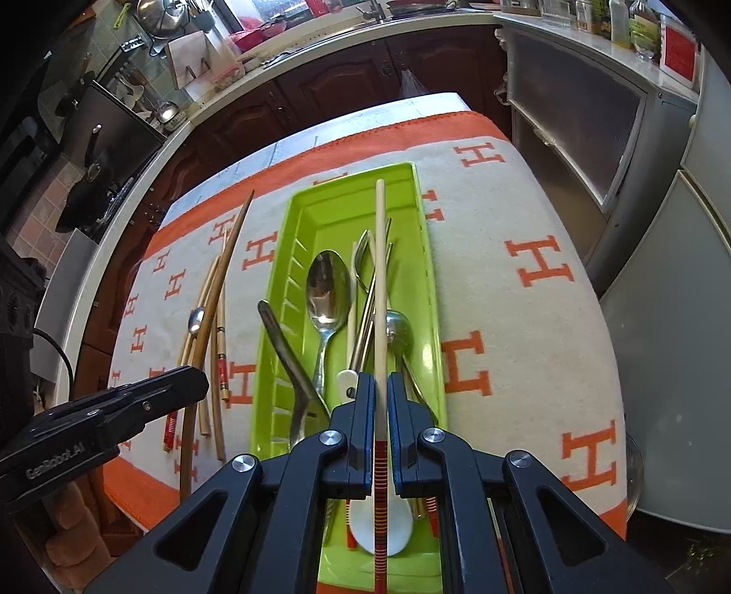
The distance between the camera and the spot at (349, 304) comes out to 21.0 cm.
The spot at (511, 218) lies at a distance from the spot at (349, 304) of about 15.6 cm.
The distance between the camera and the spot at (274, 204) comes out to 32.3 cm.
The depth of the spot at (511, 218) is 21.4 cm.
